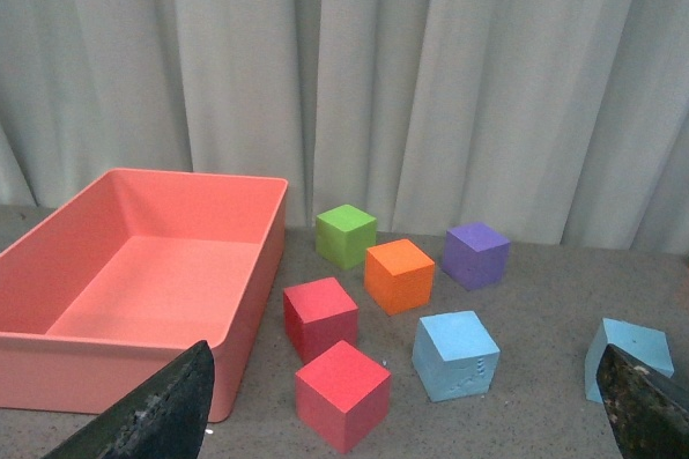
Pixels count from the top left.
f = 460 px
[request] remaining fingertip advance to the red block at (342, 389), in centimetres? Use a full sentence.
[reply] The remaining forward travel before the fingers are even with the red block at (342, 389) is 20.3 cm.
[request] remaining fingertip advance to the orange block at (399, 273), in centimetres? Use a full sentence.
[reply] The remaining forward travel before the fingers are even with the orange block at (399, 273) is 37.8 cm.
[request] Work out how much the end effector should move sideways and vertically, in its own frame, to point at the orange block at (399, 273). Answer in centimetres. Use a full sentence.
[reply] The sideways and vertical offset from the gripper's axis to the orange block at (399, 273) is 3.7 cm to the right and 19.4 cm down.
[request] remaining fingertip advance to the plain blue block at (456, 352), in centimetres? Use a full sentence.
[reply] The remaining forward travel before the fingers are even with the plain blue block at (456, 352) is 25.2 cm.
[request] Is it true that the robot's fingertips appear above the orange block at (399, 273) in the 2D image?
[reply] No.
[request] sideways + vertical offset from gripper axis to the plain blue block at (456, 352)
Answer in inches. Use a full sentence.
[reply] Aligning the claw with the plain blue block at (456, 352) in the gripper's own frame takes 3.1 in to the right and 8.1 in down.
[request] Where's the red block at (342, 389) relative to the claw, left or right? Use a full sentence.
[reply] Horizontally, the red block at (342, 389) is offset from the gripper to the left.
